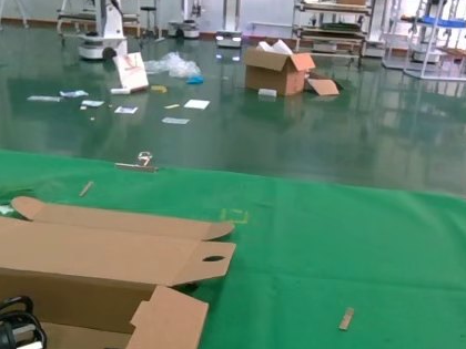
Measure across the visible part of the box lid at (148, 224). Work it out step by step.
Physical size ≈ 29.6 cm
Edges: (13, 207), (227, 234)
Apparent size = √((227 - 13)² + (234 - 207)²) = 216 px
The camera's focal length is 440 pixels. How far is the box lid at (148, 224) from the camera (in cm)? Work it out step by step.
Depth = focal length · physical size / apparent size = 440 · 29.6 / 216 = 60.3 cm
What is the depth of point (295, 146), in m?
3.01
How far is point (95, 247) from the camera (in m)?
0.49
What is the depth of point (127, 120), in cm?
327.7
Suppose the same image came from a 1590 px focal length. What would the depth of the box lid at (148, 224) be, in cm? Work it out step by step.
Depth = focal length · physical size / apparent size = 1590 · 29.6 / 216 = 217.9 cm
